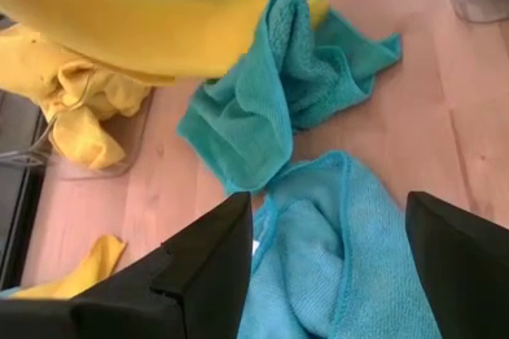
wrist view, fingers at the turquoise cloth at pixel [334, 258], up or down?
Answer: down
Should the end effector go left or right so it's aligned with the turquoise cloth at pixel [334, 258]?
Answer: right
Along the viewing direction, how far away is the turquoise cloth at pixel [334, 258]?
Answer: roughly 268 mm
